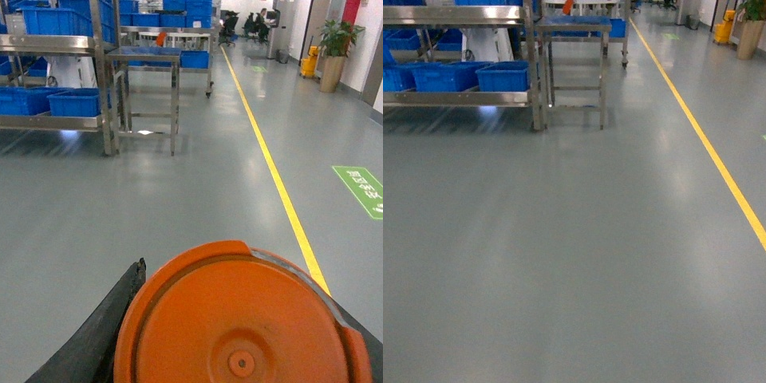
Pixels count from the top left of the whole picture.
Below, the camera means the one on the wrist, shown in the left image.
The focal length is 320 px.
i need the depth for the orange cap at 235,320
Roughly 0.065 metres.
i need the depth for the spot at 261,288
Roughly 0.068 metres.
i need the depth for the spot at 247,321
Roughly 0.065 metres.
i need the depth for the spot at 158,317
Roughly 0.067 metres.
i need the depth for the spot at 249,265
Roughly 0.069 metres.
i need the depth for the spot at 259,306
Roughly 0.066 metres.
